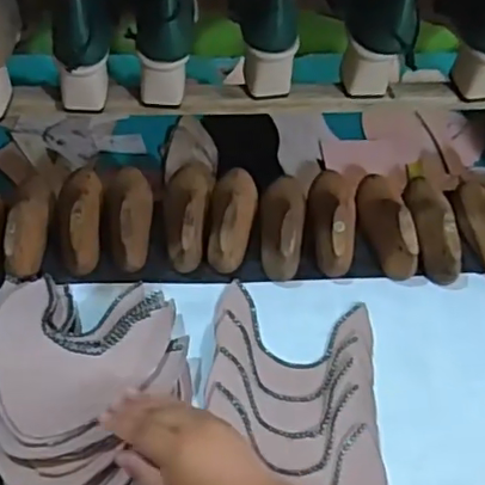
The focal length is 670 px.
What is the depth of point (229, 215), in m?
0.734
